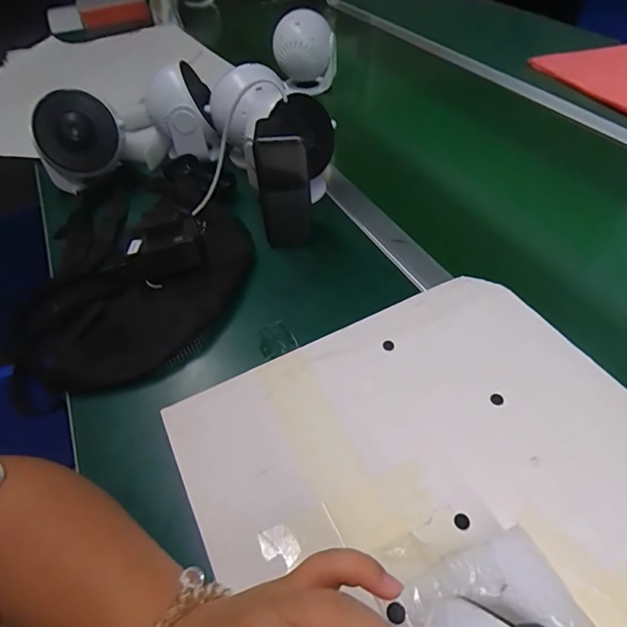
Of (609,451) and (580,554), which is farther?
(609,451)

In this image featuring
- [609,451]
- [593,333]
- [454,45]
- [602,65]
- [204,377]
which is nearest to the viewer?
[609,451]

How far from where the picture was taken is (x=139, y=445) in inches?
14.21

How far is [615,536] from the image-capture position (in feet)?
0.968

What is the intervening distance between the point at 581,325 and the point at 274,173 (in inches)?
50.21

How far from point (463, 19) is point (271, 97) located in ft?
3.084

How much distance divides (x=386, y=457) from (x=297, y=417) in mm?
79

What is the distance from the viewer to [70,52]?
1086 millimetres

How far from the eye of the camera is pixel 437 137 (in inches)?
63.93

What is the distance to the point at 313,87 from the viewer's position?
2.727 ft

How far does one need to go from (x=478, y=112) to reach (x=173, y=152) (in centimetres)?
121.8

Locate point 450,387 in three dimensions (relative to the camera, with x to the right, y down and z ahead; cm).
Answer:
(11.7, 6.4, 38.3)

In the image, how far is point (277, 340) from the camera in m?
0.425

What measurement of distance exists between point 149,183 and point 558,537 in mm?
601

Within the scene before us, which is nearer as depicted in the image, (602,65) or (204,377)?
(204,377)

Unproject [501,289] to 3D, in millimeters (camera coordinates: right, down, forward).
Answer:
(187, -24, 443)

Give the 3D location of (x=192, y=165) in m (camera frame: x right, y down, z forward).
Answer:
(-0.171, -0.209, 0.628)

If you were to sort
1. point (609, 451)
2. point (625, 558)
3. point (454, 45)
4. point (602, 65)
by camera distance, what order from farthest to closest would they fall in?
1. point (454, 45)
2. point (602, 65)
3. point (609, 451)
4. point (625, 558)

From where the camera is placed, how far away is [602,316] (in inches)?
52.03

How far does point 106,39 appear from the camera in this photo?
108.1 centimetres

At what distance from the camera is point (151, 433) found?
0.368m

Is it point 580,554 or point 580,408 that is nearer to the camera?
point 580,554

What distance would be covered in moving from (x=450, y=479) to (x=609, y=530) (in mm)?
105
